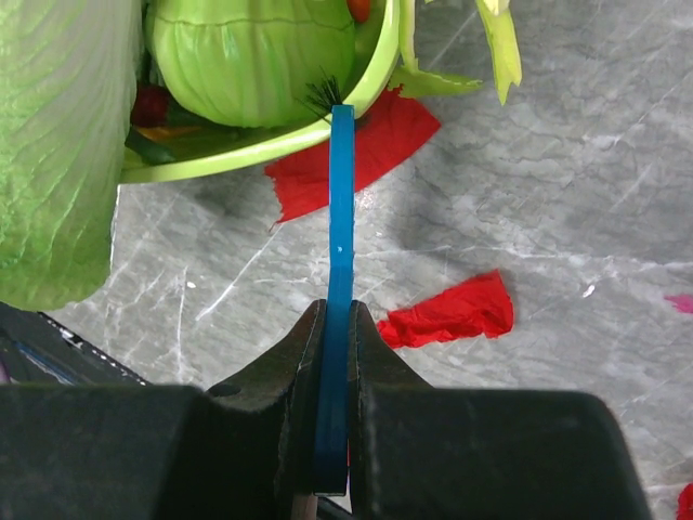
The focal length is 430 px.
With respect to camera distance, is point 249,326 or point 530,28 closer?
point 530,28

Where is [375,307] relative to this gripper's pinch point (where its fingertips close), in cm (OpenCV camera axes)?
(2.0, 1.6, 14.9)

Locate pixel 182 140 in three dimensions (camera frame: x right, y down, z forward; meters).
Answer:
(-0.102, -0.070, 0.252)

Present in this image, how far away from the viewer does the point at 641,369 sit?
24.9cm

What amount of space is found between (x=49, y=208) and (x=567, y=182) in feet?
0.855

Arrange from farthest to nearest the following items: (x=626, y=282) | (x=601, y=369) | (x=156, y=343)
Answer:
1. (x=156, y=343)
2. (x=601, y=369)
3. (x=626, y=282)

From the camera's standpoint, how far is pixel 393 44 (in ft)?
0.532

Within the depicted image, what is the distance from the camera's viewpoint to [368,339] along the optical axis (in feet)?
0.339

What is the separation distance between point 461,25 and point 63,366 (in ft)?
1.644

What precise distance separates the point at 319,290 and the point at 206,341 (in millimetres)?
129

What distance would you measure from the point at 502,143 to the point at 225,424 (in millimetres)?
230

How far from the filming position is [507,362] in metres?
0.277

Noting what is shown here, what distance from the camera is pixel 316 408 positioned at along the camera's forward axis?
40 mm

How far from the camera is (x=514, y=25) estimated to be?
0.703 feet

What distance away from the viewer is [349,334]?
0.367 ft

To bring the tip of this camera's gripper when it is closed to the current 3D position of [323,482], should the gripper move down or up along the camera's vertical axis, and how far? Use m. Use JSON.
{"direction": "down", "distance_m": 0.033}

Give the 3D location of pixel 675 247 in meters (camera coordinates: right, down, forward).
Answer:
(0.169, -0.005, 0.222)

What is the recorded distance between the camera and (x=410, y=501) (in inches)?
1.13

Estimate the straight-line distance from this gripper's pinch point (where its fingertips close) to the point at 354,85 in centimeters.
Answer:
11.0

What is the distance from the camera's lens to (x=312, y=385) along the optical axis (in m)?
0.077

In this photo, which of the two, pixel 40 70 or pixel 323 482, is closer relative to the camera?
pixel 323 482

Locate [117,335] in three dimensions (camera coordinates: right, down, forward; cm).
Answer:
(-22.9, 7.5, 40.9)

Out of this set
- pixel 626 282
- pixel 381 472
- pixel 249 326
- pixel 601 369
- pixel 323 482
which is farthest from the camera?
pixel 249 326

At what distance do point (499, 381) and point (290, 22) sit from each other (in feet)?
0.801

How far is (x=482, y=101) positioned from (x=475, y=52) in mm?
25

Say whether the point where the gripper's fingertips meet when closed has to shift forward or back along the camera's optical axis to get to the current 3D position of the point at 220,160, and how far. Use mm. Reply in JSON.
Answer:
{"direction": "forward", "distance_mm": 57}
